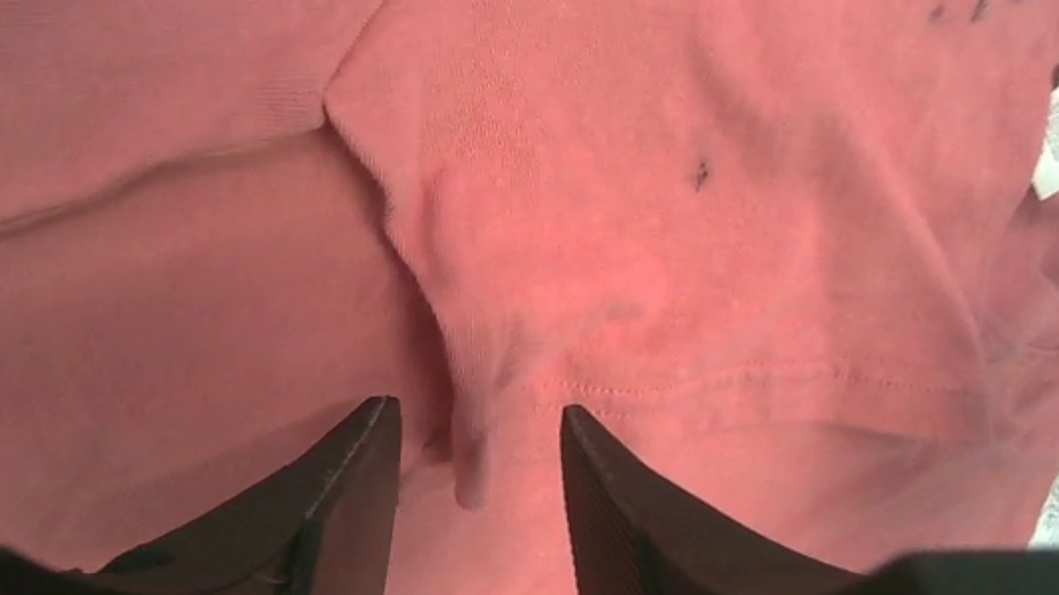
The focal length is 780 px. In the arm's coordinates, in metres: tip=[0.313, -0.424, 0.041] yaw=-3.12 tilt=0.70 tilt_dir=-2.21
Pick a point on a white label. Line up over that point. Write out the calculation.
White label: pixel (1058, 169)
Where the gripper would land: (431, 383)
Error right in the image ≈ 0.198 m
Error up in the image ≈ 0.034 m
Image right, in the arm's axes = (cos(yaw), sin(yaw)) = (cos(-3.12), sin(-3.12)) = (-1.000, -0.022)
Image up, in the arm's axes = (-sin(yaw), cos(yaw)) = (0.022, -1.000)
Move = error right * image right + error up * image up = 0.198 * (-1.000, -0.022) + 0.034 * (0.022, -1.000) = (-0.197, -0.038) m
Goal = tip + move = (0.313, -0.424) + (-0.197, -0.038) = (0.116, -0.462) m
Length of the move = sqrt((-0.197)^2 + (-0.038)^2) = 0.201 m
Lined up to begin with (within 0.02 m)? 0.201 >= 0.02, so no
